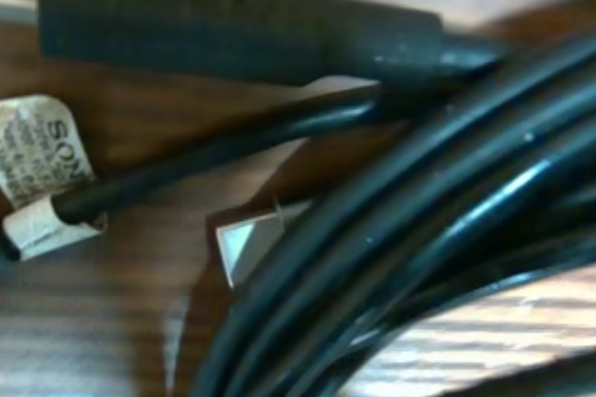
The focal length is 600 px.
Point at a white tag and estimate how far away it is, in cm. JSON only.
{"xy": [37, 156], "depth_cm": 6.3}
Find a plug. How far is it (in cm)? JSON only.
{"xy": [134, 8], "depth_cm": 5.3}
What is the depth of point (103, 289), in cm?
7.4
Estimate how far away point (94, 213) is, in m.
0.07
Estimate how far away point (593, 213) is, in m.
0.07
